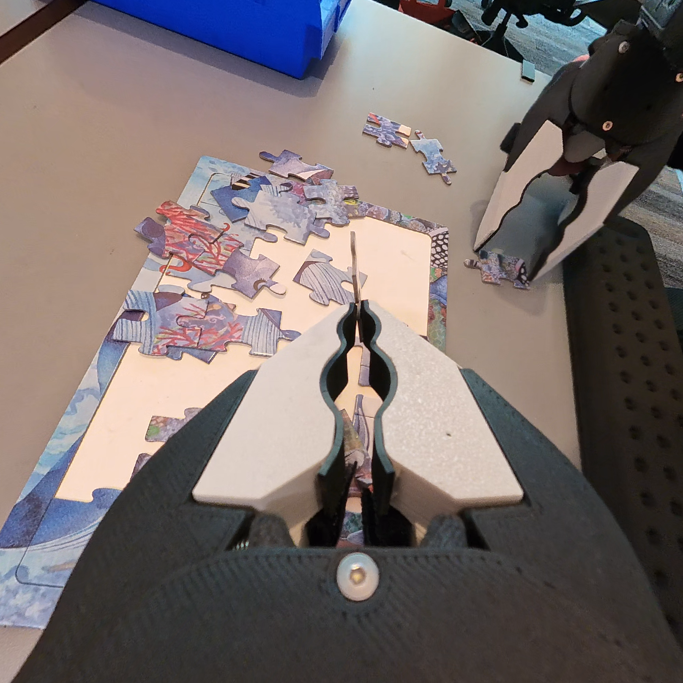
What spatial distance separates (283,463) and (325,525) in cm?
14.0

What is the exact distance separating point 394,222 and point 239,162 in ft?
0.455

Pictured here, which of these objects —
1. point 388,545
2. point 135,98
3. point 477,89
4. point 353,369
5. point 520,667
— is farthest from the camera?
point 477,89

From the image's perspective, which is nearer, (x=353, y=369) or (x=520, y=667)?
(x=520, y=667)

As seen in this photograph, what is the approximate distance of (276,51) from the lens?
13.06 inches

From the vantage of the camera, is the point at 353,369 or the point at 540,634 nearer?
the point at 540,634

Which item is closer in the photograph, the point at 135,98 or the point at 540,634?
the point at 540,634

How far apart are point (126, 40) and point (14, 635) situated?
1.439 ft

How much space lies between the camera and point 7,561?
0.162m

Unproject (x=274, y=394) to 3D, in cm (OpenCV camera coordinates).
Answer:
(-1.7, 1.4, 8.8)

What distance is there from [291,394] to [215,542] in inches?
1.45

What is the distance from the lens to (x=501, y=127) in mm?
393

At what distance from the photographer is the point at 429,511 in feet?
0.214

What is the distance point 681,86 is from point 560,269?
14.3 cm

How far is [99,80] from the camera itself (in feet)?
0.973

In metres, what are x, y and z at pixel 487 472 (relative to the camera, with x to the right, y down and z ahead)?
(0.029, 0.026, 0.066)

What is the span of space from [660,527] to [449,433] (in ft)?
0.777

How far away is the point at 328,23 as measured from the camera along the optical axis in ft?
1.045

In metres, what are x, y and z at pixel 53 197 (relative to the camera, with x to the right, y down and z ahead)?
(-0.194, -0.097, 0.243)

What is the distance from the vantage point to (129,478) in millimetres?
183

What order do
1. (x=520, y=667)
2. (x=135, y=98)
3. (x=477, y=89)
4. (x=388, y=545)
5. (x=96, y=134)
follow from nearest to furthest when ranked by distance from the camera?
(x=520, y=667) < (x=388, y=545) < (x=96, y=134) < (x=135, y=98) < (x=477, y=89)

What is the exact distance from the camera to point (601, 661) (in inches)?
1.56

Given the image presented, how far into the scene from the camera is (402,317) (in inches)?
10.08
